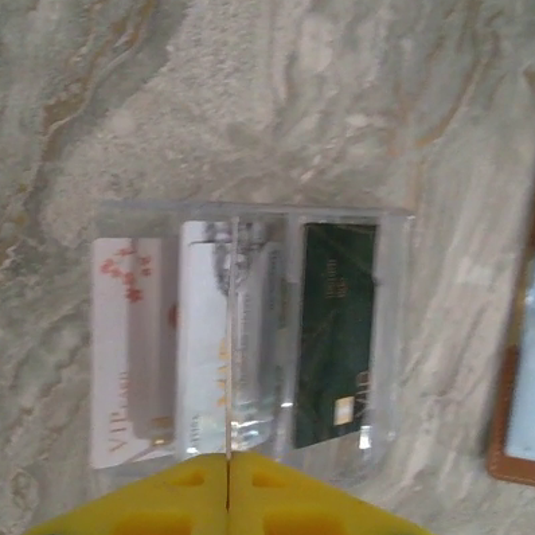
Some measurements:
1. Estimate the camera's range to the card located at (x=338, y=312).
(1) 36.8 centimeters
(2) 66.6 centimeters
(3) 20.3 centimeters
(3) 20.3 centimeters
